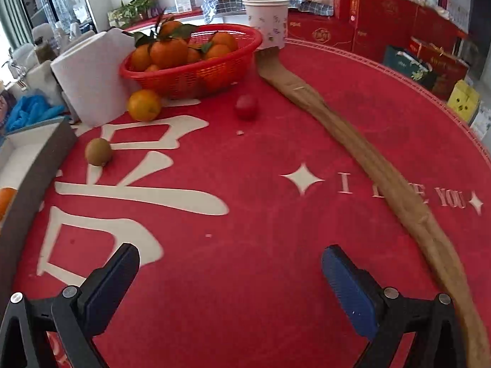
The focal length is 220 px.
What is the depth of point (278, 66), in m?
0.233
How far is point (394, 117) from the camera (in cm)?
17.9
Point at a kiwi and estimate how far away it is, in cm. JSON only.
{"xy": [99, 151], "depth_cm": 17.0}
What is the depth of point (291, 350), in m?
0.087
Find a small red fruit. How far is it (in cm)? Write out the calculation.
Pixel: (246, 107)
Endpoints: (234, 107), (257, 107)
Size in pixels = 257 - 234 = 23 px
Actual size ≈ 2.0 cm
Distance = focal length · actual size / size in pixels = 220 · 2.0 / 23 = 19.1 cm
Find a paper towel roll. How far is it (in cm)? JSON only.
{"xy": [92, 81], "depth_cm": 18.5}
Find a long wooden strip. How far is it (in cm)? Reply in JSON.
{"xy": [369, 166], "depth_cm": 13.8}
